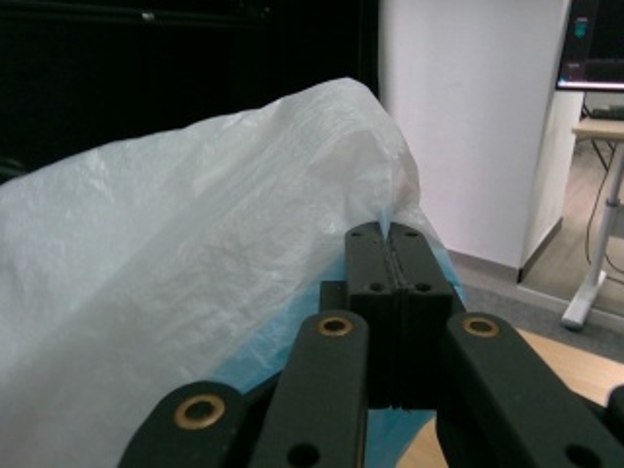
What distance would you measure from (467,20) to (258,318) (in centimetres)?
179.3

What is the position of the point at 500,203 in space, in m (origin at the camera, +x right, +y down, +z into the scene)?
(0.801, -0.129, 1.746)

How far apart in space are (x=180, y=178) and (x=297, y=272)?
0.081m

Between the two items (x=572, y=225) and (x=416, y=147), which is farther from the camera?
(x=572, y=225)

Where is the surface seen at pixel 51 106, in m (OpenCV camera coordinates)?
(-0.701, -0.346, 1.196)

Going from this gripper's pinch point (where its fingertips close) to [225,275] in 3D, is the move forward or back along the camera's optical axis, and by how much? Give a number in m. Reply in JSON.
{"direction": "forward", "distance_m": 0.027}

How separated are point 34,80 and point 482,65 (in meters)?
1.483

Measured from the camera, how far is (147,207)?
177mm

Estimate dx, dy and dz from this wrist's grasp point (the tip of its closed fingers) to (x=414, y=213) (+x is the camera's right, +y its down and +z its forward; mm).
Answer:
(15, -13, 22)

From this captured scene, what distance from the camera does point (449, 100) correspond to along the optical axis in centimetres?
172.7

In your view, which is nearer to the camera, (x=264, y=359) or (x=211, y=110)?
(x=264, y=359)

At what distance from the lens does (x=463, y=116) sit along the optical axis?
5.628 ft

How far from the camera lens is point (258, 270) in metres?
0.134

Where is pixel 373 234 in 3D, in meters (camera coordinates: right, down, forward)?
(0.016, 0.000, 0.112)

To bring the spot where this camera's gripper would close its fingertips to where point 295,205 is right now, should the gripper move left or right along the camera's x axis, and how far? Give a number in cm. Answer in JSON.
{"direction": "left", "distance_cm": 2.3}

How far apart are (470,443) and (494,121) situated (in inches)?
71.10

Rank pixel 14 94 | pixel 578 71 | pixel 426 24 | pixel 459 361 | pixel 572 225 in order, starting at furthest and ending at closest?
1. pixel 572 225
2. pixel 426 24
3. pixel 578 71
4. pixel 14 94
5. pixel 459 361

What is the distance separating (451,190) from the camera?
1.853 meters

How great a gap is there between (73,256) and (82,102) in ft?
4.168

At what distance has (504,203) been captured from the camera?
1.738 metres

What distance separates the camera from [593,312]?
154.1cm

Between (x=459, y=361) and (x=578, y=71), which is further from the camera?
(x=578, y=71)

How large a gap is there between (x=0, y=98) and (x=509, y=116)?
64.38 inches

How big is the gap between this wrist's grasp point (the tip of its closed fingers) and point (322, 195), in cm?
4.1

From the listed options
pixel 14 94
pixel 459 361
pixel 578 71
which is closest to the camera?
pixel 459 361

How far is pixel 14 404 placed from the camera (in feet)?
0.435

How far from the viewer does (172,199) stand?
17.5 centimetres
